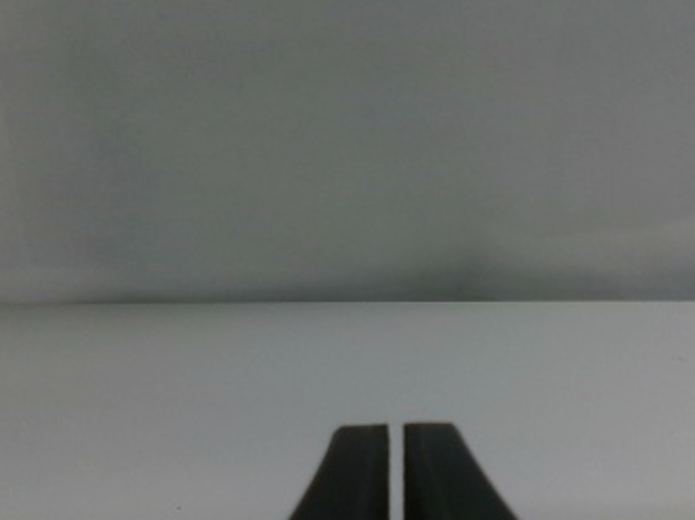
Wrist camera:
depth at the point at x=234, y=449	511 mm
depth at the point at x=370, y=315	615 mm
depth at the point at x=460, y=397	537 mm
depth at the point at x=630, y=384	536 mm
